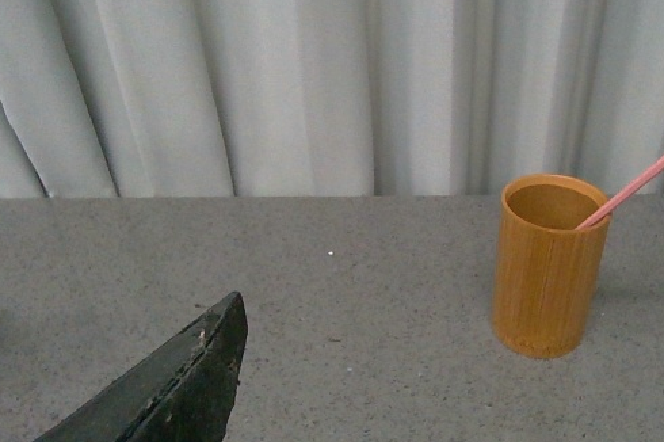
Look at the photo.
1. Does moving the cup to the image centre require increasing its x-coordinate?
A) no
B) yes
A
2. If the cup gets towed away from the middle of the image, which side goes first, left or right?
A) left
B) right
B
